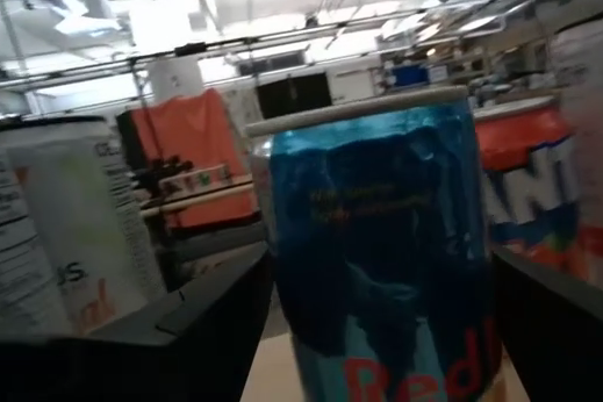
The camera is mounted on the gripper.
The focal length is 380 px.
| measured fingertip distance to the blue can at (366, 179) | 0.043 metres |
